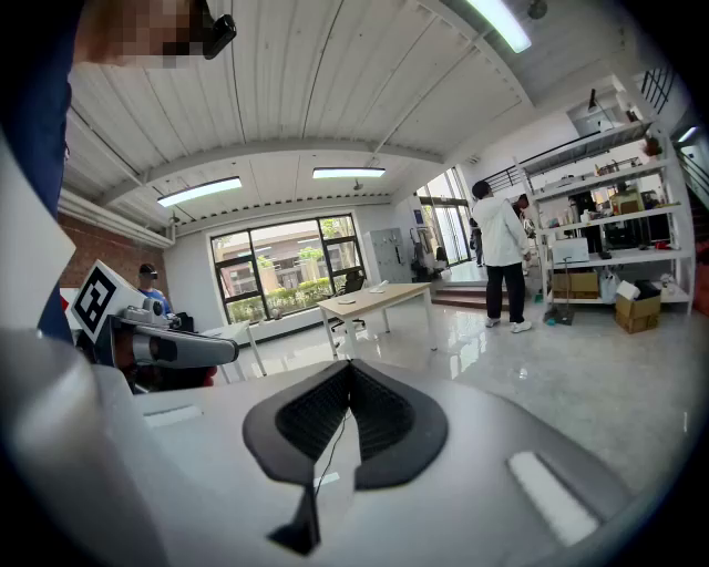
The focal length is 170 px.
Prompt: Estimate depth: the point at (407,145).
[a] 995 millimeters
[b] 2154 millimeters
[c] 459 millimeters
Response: b

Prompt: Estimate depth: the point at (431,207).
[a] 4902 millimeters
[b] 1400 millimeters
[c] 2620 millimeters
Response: a

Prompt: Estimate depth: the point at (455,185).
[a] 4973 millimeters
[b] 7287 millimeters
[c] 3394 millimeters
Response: a

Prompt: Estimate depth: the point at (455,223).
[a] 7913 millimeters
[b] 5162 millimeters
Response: b

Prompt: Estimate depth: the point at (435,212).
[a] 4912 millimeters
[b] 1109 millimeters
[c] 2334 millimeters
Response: a

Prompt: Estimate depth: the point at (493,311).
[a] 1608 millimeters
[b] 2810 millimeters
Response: a

